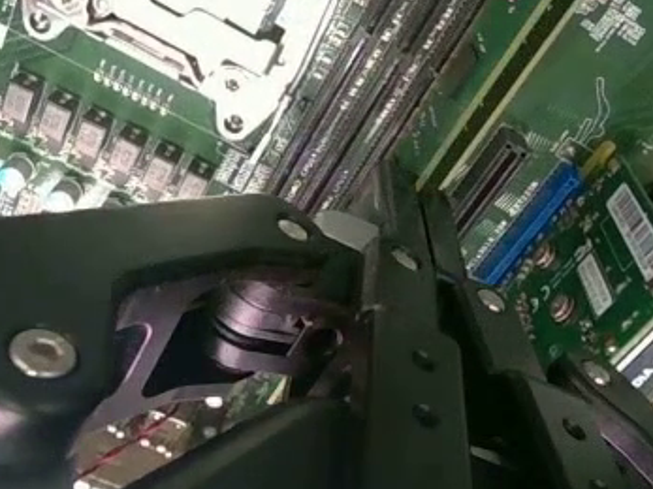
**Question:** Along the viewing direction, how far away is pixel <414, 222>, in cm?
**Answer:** roughly 14.7 cm

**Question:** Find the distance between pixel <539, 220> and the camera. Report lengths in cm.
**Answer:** roughly 20.3 cm

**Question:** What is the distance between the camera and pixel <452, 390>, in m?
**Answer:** roughly 0.093 m

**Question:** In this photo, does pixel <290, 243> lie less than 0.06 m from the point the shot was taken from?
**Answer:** no

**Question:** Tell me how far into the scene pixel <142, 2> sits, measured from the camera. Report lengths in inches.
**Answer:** roughly 7.3 in

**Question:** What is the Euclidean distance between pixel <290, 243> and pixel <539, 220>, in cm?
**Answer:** roughly 10.9 cm

